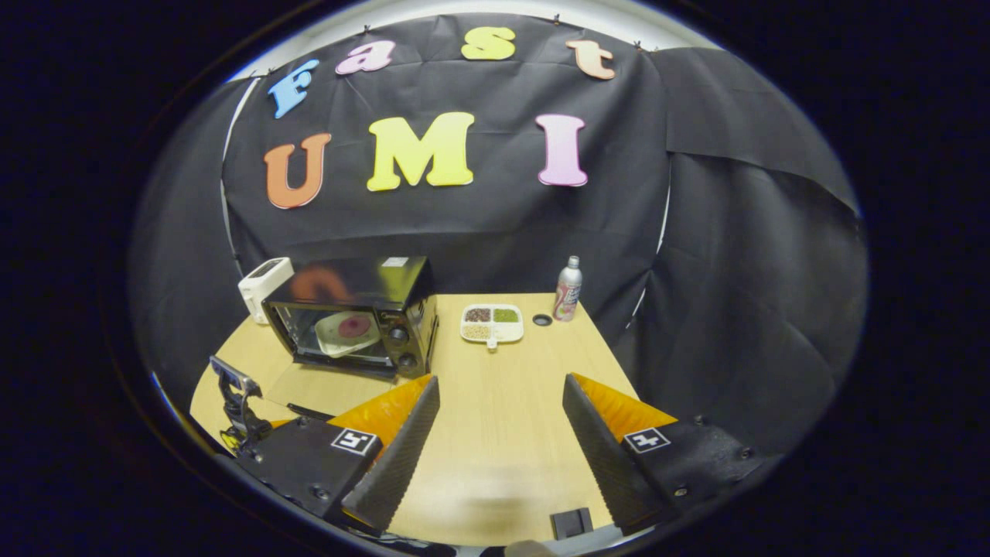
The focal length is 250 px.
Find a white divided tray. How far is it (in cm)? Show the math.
Pixel: (489, 331)
Edge pixels: (460, 327), (522, 327)
Size in the image = 522 - 460 = 62 px
Real size: about 15.2 cm
Depth = focal length * real size / size in the image = 250 * 15.2 / 62 = 61.3 cm
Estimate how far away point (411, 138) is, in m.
0.618
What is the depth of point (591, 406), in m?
0.096
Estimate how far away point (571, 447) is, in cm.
30.3
